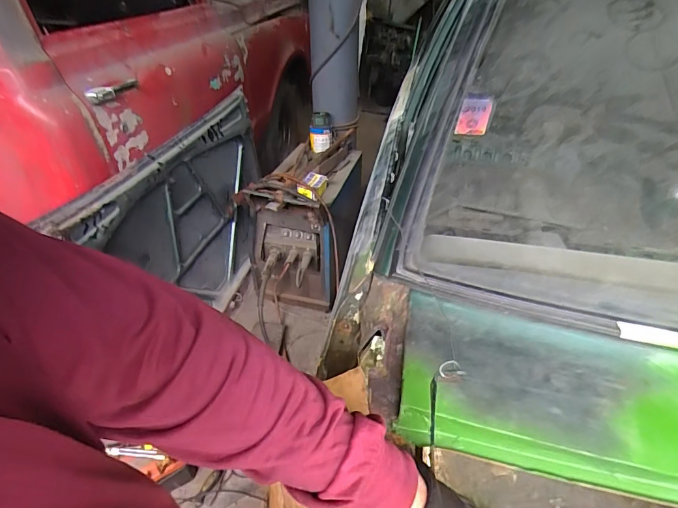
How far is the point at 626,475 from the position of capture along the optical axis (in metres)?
0.38

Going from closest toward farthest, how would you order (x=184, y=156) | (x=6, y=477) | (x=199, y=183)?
1. (x=6, y=477)
2. (x=184, y=156)
3. (x=199, y=183)

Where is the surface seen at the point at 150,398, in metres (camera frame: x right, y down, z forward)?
(-0.141, 0.109, 0.300)

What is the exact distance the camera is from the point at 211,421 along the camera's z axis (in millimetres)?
298

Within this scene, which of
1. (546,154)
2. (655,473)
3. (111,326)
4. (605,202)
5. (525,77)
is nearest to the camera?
(111,326)

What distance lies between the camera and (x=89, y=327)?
25.4cm

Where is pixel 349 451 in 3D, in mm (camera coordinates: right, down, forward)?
(8, 152, 306)

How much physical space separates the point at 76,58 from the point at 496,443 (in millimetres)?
1336

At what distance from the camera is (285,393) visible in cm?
31.5

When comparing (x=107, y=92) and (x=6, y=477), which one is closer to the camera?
(x=6, y=477)

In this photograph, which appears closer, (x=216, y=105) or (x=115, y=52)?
(x=115, y=52)

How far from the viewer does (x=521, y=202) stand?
546 millimetres

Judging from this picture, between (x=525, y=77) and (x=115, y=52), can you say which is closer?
(x=525, y=77)

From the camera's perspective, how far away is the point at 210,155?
1.66 metres

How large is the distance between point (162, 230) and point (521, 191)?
1.33 meters

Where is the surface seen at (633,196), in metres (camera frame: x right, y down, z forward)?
(0.372, -0.073, 0.504)

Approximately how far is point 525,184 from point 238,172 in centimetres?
150.5

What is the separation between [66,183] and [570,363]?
49.95 inches

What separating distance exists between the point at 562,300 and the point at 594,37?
0.42 meters

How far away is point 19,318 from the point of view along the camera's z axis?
0.741 feet

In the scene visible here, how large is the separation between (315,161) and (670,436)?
1.58 metres

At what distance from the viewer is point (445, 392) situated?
441 millimetres

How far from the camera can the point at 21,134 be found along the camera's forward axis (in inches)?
41.49
